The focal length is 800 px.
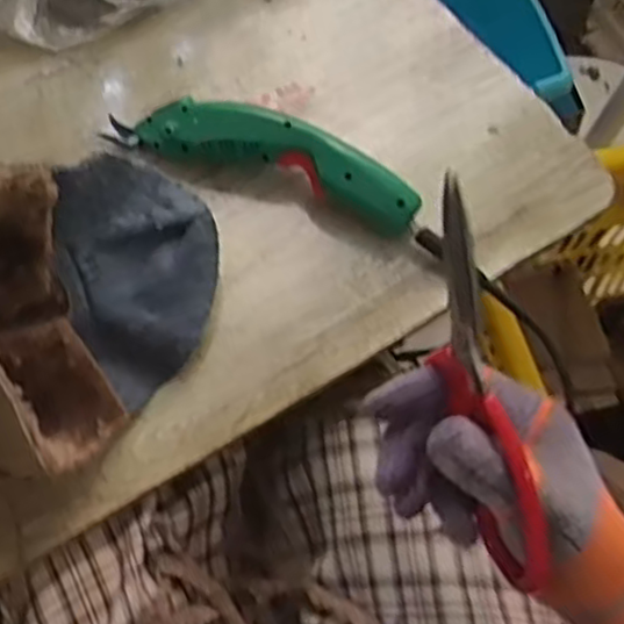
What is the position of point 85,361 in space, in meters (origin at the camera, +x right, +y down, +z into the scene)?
(-0.145, 0.032, 0.502)

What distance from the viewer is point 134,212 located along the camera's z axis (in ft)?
1.712

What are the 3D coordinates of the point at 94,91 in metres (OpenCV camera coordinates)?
(-0.183, -0.186, 0.641)

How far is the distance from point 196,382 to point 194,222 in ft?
0.358

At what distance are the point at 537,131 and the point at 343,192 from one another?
17.5 centimetres

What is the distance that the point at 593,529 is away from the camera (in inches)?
14.38

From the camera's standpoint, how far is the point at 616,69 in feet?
4.114

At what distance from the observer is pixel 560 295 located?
952 millimetres

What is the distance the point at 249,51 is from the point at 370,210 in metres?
0.196

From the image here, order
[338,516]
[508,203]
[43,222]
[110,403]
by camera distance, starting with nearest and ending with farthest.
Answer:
[43,222], [110,403], [338,516], [508,203]

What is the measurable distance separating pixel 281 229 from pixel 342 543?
0.220 meters

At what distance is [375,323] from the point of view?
57.3cm

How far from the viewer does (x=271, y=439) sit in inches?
24.46

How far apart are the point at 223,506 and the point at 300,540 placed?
63 mm

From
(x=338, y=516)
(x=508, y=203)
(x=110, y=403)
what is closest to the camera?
(x=110, y=403)

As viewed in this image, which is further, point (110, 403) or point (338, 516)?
point (338, 516)

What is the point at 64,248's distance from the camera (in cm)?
49.5

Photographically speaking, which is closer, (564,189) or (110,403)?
(110,403)

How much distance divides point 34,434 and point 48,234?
0.119 m

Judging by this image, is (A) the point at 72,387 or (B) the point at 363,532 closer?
(A) the point at 72,387

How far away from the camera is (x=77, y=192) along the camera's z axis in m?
0.477

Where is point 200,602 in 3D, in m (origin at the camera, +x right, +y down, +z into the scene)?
(-0.076, 0.189, 0.547)

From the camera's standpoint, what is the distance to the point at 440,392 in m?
0.386
